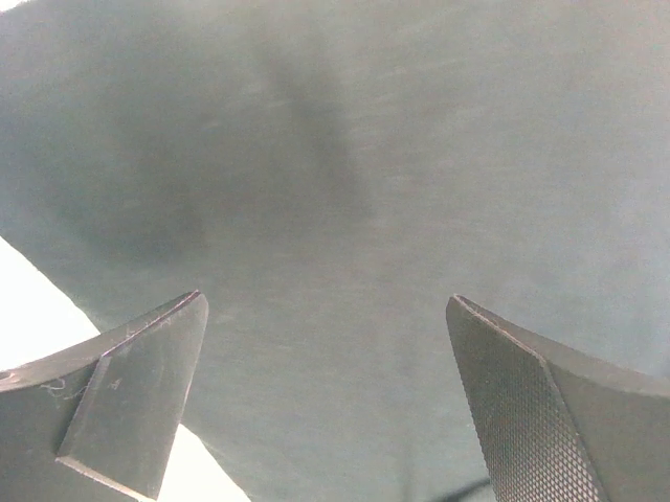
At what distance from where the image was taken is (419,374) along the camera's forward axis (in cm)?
26.2

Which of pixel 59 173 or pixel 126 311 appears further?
pixel 126 311

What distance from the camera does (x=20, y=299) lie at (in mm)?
164

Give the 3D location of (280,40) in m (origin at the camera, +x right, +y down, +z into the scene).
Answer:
(-0.016, -0.075, 0.142)

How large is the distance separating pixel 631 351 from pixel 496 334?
0.999 feet

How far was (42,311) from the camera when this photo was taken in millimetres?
169

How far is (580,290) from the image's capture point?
26.5cm

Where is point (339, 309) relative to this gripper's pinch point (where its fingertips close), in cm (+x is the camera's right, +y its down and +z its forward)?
(0.8, 1.0, 6.5)

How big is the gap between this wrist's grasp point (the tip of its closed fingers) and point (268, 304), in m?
0.058

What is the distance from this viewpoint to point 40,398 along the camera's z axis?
67 mm

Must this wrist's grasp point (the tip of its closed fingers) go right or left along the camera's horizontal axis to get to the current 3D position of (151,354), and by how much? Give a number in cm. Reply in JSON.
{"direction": "left", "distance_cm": 4.4}

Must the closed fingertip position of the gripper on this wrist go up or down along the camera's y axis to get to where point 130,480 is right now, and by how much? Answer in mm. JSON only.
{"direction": "down", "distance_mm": 35}

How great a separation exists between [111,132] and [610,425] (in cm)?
15.9

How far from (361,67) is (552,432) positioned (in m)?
0.133

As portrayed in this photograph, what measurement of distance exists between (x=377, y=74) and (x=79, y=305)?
15.5 cm

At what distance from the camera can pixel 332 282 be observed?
20.4 cm

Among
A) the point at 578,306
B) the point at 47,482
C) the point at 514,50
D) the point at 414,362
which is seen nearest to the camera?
the point at 47,482

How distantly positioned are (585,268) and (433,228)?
0.122 m

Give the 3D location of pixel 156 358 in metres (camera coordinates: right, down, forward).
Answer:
(-0.045, 0.028, 0.109)

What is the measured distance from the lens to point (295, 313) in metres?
0.207

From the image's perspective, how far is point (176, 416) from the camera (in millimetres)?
123

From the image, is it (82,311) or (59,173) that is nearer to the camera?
(59,173)

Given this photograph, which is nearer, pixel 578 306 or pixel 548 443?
pixel 548 443

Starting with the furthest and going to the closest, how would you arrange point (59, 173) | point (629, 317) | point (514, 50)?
point (629, 317), point (514, 50), point (59, 173)

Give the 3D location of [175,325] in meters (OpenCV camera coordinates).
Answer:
(-0.045, 0.021, 0.122)

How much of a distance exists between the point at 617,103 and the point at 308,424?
243 millimetres

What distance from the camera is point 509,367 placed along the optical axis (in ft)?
0.323
